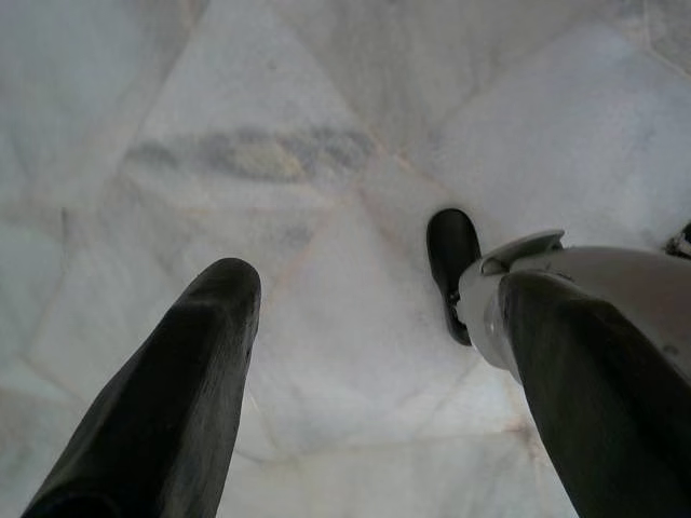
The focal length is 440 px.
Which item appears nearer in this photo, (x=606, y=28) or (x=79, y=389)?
(x=606, y=28)

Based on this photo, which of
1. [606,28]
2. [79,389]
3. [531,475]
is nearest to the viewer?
[606,28]

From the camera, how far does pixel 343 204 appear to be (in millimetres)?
644

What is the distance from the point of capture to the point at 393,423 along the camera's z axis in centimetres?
68.2

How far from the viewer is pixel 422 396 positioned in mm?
669

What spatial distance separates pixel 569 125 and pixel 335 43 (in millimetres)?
340

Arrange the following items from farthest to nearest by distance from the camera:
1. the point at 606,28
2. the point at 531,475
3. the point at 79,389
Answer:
1. the point at 79,389
2. the point at 531,475
3. the point at 606,28

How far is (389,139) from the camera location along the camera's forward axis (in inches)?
24.47

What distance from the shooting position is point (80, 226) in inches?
28.20

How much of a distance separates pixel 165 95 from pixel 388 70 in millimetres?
336

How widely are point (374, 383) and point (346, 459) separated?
0.456ft

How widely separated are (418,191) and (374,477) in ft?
1.498

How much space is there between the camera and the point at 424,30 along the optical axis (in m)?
0.595

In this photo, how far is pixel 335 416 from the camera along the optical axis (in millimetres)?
695

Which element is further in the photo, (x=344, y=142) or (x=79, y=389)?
(x=79, y=389)

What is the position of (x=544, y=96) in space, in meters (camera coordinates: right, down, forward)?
(0.260, -0.216, 0.586)

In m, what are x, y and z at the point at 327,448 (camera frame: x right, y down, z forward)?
(-0.037, 0.307, 0.706)

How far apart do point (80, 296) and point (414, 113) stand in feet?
2.030

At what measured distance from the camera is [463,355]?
2.133 feet

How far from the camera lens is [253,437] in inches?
28.45

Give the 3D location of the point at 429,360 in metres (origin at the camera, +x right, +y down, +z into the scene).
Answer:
(0.118, 0.155, 0.659)

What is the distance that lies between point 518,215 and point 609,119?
6.66 inches
